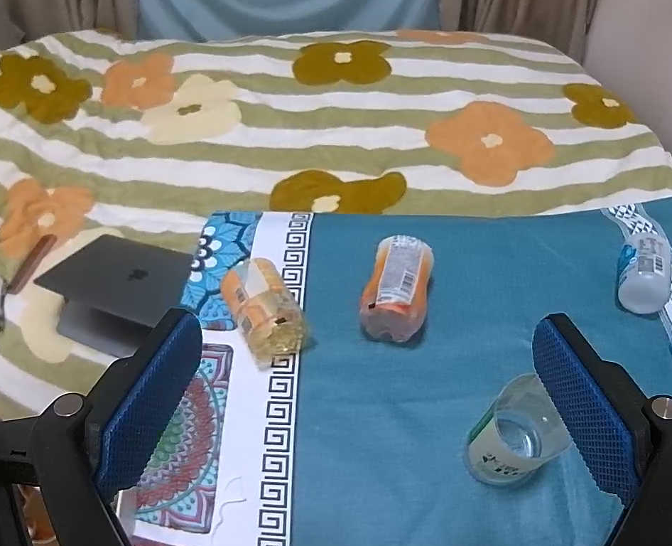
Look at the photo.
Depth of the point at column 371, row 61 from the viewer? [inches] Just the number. 40.9
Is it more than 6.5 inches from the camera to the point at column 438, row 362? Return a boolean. true
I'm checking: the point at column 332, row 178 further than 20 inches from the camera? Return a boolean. true
